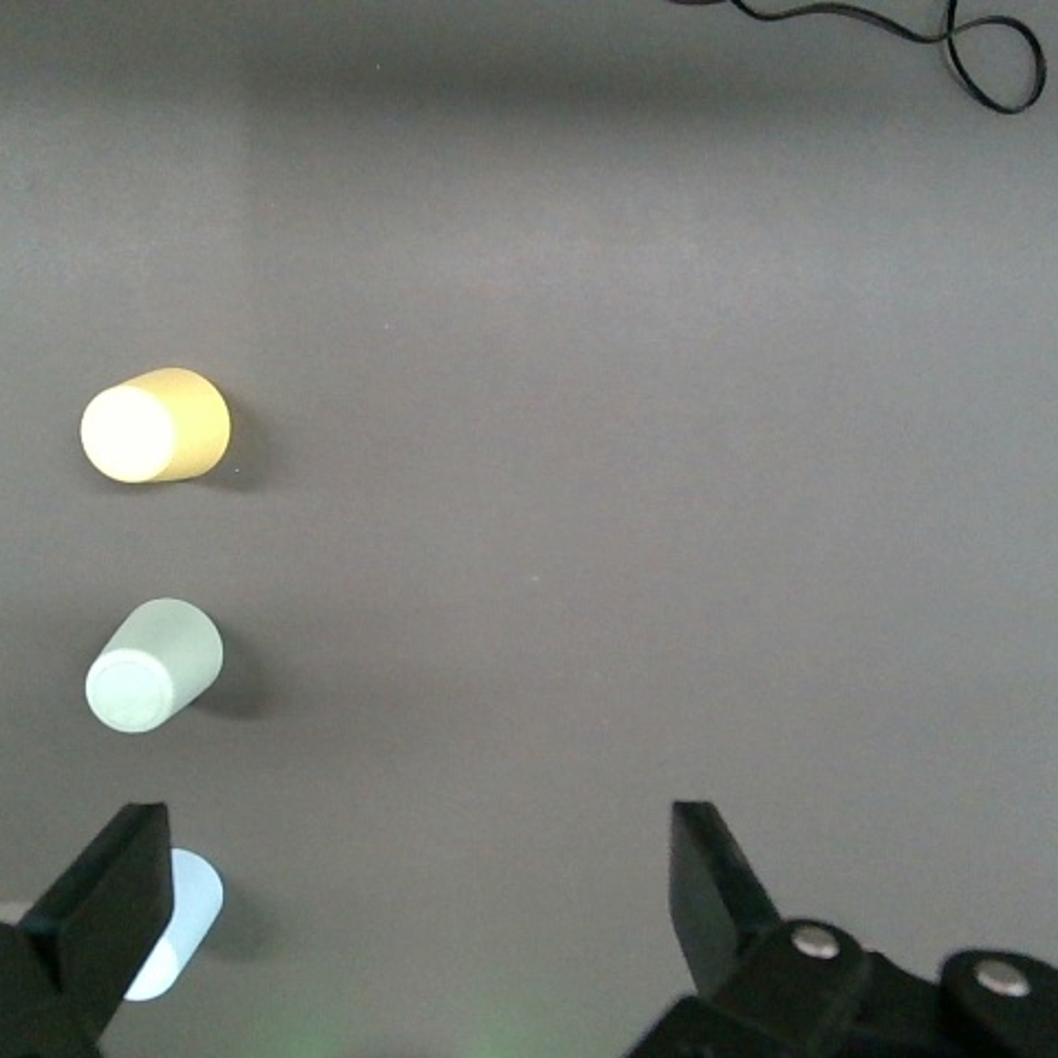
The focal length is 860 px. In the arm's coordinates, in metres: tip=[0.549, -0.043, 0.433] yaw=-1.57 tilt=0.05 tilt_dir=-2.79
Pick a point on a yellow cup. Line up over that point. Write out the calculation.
Yellow cup: at (157, 428)
Where the gripper would land: (427, 515)
Error right in the image ~ -0.156 m
Error up in the image ~ 0.067 m
Image right, in the arm's axes = (cos(yaw), sin(yaw)) = (cos(-1.57), sin(-1.57)) = (0.001, -1.000)
Image up, in the arm's axes = (-sin(yaw), cos(yaw)) = (1.000, 0.001)
Move = error right * image right + error up * image up = -0.156 * (0.001, -1.000) + 0.067 * (1.000, 0.001) = (0.067, 0.156) m
Goal = tip + move = (0.549, -0.043) + (0.067, 0.156) = (0.616, 0.113) m
Distance to move = sqrt(0.067**2 + 0.156**2) = 0.170 m
Lined up before moving (within 0.02 m)? 0.170 >= 0.02, so no
